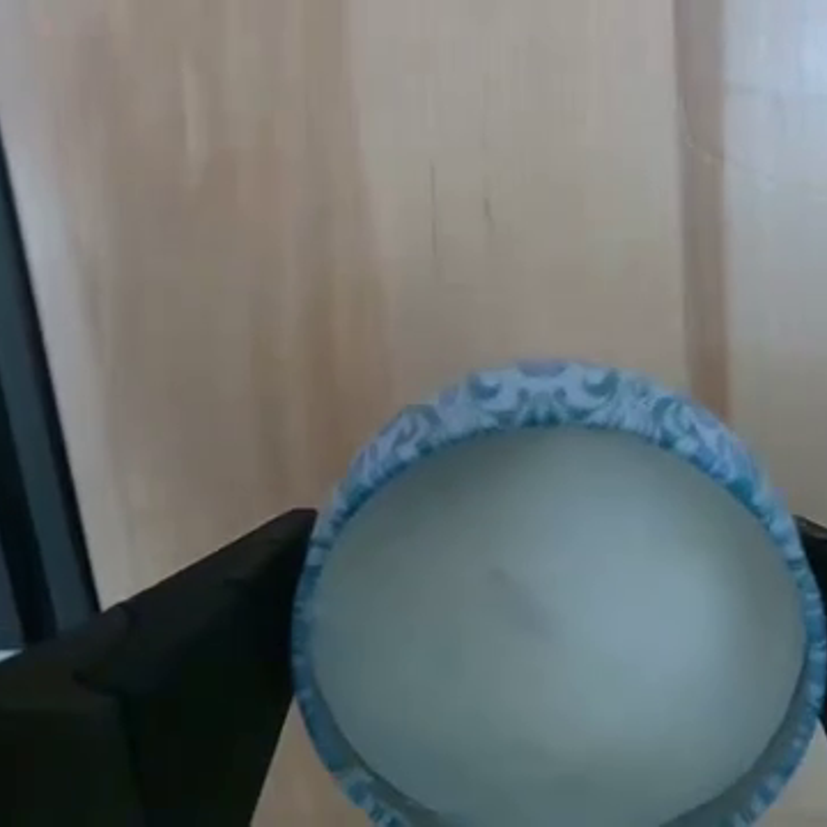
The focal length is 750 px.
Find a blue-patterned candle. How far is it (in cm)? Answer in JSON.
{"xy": [559, 609], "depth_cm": 8.5}
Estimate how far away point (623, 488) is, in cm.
8.1
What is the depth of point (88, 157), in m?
0.106
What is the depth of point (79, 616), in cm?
12.4
